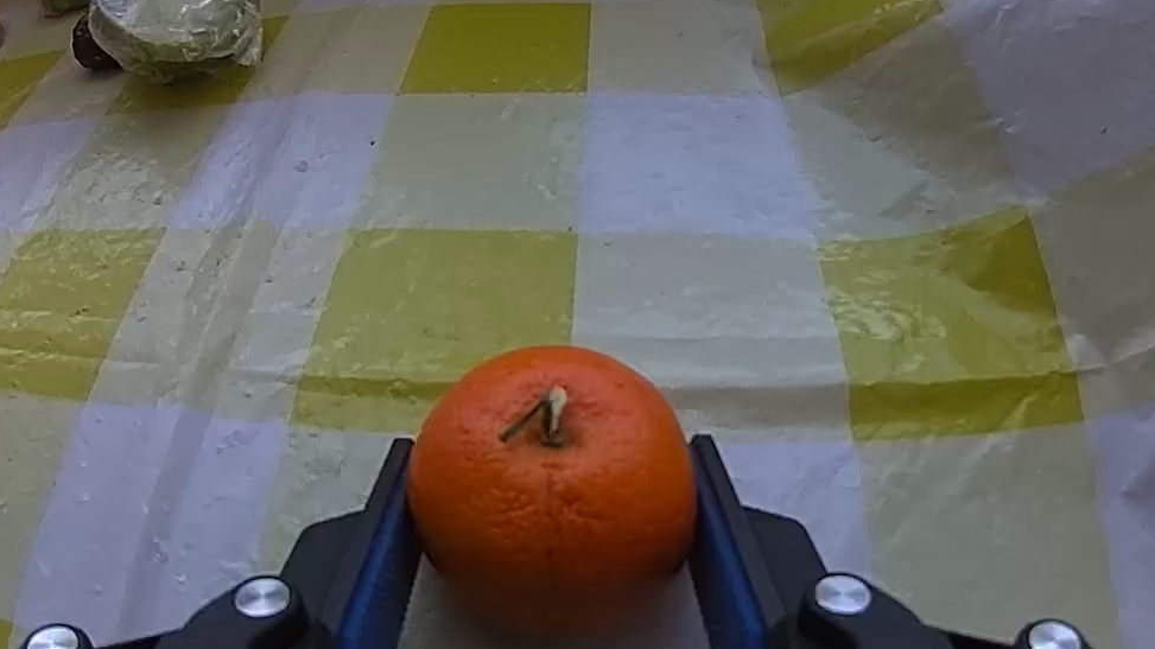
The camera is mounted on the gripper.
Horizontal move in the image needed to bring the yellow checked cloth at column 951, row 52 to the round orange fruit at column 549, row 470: left.
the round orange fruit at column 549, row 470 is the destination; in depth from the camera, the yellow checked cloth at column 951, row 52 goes closer
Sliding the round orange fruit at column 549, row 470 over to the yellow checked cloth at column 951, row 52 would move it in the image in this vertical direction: up.
